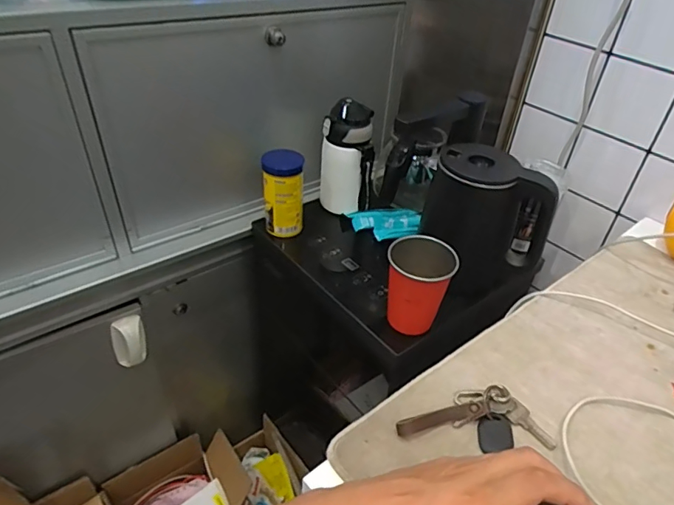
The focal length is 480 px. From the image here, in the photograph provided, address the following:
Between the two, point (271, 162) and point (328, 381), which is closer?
point (271, 162)

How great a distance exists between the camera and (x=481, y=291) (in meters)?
0.650

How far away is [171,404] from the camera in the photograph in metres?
1.104

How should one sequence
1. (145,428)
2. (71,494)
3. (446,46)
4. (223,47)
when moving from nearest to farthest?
(223,47) < (446,46) < (71,494) < (145,428)

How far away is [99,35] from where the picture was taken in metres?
0.538

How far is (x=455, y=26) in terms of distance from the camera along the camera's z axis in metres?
0.785

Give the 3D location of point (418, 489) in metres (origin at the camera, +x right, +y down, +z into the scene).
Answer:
(0.049, 0.143, 0.283)

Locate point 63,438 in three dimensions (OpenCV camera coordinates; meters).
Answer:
(-0.486, 0.335, 0.892)

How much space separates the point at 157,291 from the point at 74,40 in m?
0.381

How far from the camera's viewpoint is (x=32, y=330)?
701 millimetres

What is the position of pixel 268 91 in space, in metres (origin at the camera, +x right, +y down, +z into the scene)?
(-0.100, -0.237, 0.733)

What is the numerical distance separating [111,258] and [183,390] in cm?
49.0

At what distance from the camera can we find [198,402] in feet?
3.690

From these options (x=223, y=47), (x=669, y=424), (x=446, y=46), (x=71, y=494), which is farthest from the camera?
(x=71, y=494)

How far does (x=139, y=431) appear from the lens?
1.124m

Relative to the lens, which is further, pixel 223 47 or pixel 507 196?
pixel 223 47

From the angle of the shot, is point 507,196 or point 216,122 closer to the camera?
point 507,196

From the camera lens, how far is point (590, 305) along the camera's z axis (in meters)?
0.491

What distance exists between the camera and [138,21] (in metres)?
0.564

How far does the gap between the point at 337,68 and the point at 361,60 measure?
0.044m

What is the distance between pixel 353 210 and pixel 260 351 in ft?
1.470

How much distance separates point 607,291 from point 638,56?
0.322m

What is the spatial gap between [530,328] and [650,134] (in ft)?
1.201
